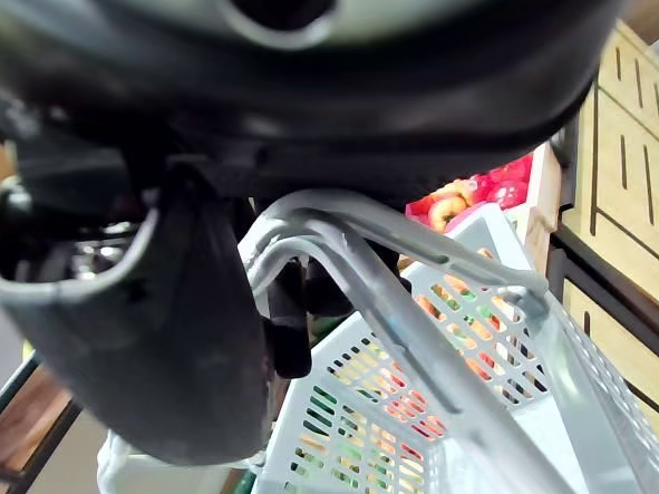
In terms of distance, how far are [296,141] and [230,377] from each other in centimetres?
4.4

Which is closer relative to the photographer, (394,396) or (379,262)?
(379,262)

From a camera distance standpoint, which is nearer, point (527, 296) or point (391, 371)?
point (527, 296)

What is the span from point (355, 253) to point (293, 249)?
1.5cm

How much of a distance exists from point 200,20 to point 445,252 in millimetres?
87

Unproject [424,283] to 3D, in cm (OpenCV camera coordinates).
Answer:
(8.0, 3.1, 28.4)

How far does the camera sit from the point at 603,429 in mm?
125

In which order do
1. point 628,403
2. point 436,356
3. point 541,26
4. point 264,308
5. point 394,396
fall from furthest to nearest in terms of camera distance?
1. point 394,396
2. point 628,403
3. point 264,308
4. point 436,356
5. point 541,26

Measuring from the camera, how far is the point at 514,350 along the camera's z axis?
0.28 meters

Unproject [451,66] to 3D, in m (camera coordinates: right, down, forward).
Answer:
(0.016, -0.023, 0.043)

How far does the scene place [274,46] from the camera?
0.128 feet

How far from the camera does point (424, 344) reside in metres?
0.07

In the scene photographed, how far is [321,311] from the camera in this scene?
0.11m

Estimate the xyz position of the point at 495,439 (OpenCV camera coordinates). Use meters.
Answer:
(0.033, 0.038, 0.066)

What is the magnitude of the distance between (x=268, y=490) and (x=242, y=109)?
353mm

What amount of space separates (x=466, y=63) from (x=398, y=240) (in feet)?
0.17

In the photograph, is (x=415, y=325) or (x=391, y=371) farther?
(x=391, y=371)

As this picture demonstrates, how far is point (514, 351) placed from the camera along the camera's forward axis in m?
0.29

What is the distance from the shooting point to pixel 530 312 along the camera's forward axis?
15.9cm

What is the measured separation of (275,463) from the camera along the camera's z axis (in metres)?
0.30

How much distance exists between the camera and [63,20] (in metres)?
0.04

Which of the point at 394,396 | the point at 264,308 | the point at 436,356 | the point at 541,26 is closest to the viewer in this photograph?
the point at 541,26
